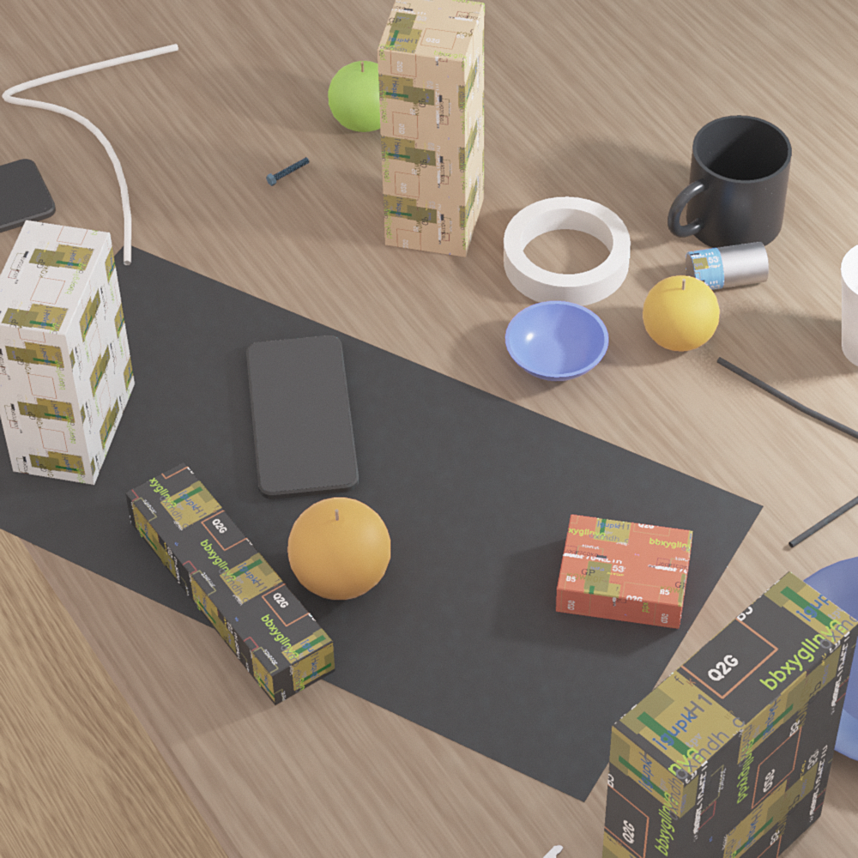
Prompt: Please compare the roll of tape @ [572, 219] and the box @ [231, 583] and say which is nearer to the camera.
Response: The box.

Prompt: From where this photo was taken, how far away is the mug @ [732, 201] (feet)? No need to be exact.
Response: 6 ft.

